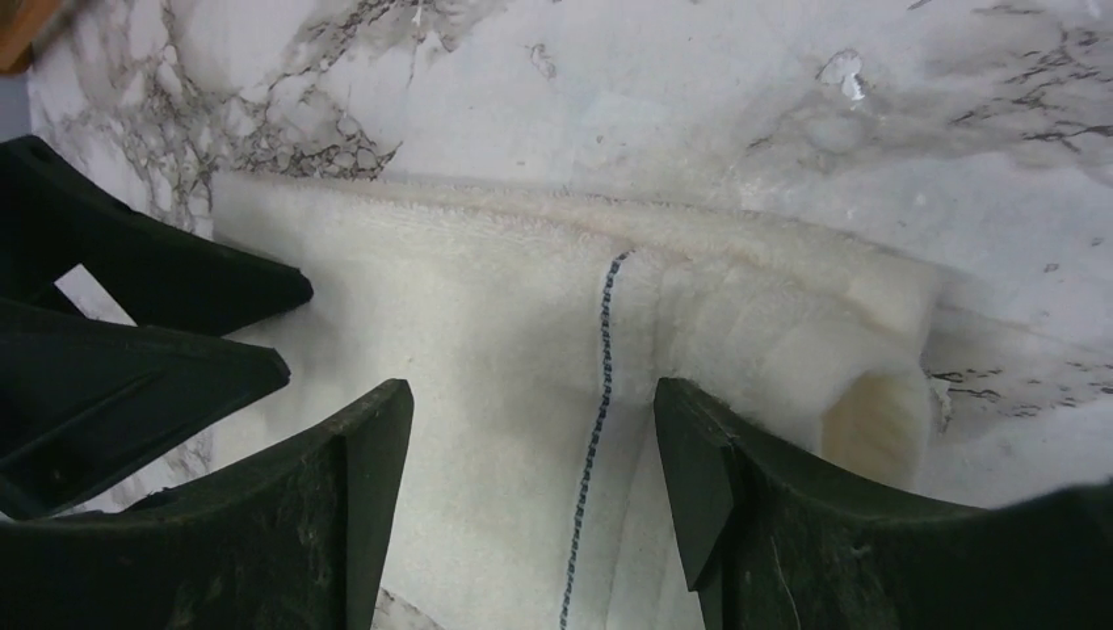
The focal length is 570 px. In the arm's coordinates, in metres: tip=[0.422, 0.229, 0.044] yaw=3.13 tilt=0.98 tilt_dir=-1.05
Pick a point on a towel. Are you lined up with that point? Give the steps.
Towel: at (530, 314)
Where the gripper would land if lowered vertically: (578, 377)
Gap right in the picture ≈ -0.017 m
Gap up in the picture ≈ 0.018 m
Picture right, in the arm's axes = (cos(yaw), sin(yaw)) = (cos(3.13), sin(3.13)) = (-1.000, 0.012)
Picture up, in the arm's axes = (-sin(yaw), cos(yaw)) = (-0.012, -1.000)
Move = gap right × picture right + gap up × picture up = -0.017 × (-1.000, 0.012) + 0.018 × (-0.012, -1.000) = (0.017, -0.018) m
New position = tip + move = (0.422, 0.229) + (0.017, -0.018) = (0.439, 0.211) m
Distance to move = √(0.017² + (-0.018)²) = 0.025 m
Lined up (within 0.02 m)? 0.025 ≥ 0.02, so no
